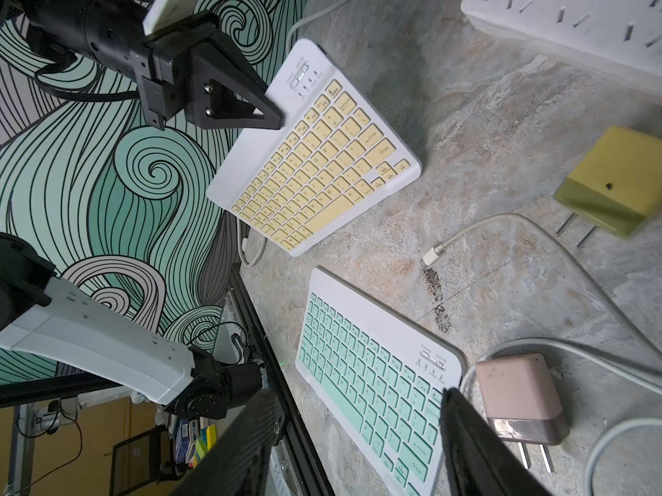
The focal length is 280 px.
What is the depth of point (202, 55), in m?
0.230
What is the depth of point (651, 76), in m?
0.141
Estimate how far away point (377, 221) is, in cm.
31.6
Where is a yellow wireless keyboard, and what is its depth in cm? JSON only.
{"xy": [337, 160], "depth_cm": 28.2}
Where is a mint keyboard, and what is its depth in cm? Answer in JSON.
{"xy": [387, 401], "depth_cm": 28.0}
